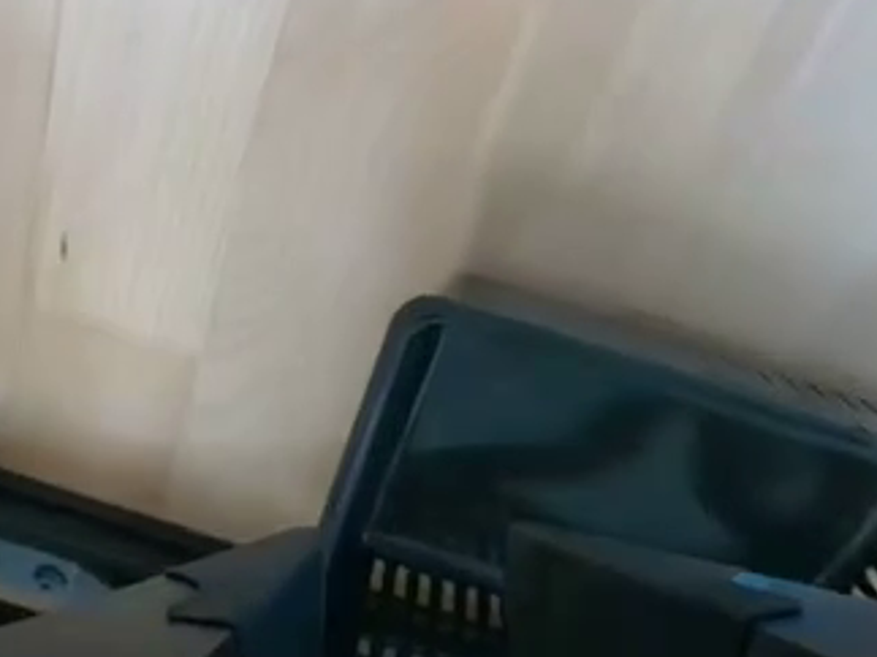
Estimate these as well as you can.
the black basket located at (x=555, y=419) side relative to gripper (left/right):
right
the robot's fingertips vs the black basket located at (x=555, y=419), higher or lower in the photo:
lower
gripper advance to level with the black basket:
11.6 cm
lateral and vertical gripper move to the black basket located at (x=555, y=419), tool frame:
right: 4.9 cm, down: 2.2 cm
